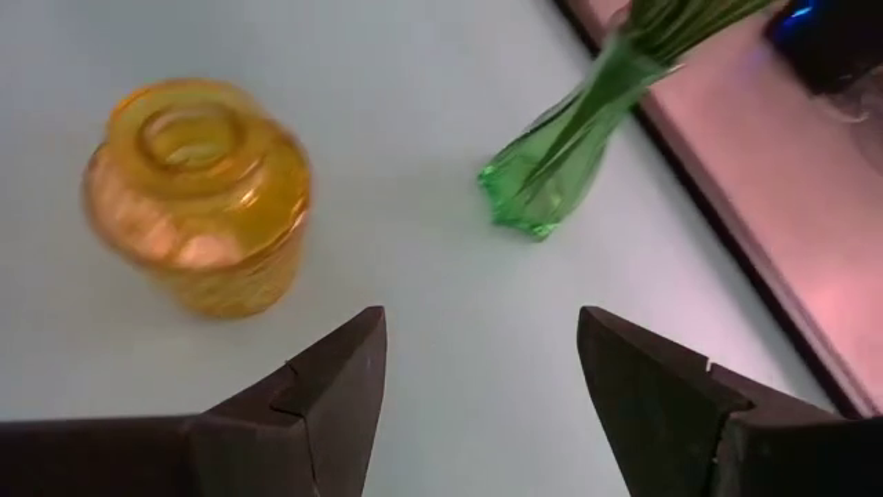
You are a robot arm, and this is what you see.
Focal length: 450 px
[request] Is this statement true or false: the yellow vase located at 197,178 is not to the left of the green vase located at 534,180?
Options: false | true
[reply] false
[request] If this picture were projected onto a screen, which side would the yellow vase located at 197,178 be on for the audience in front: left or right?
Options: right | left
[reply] left
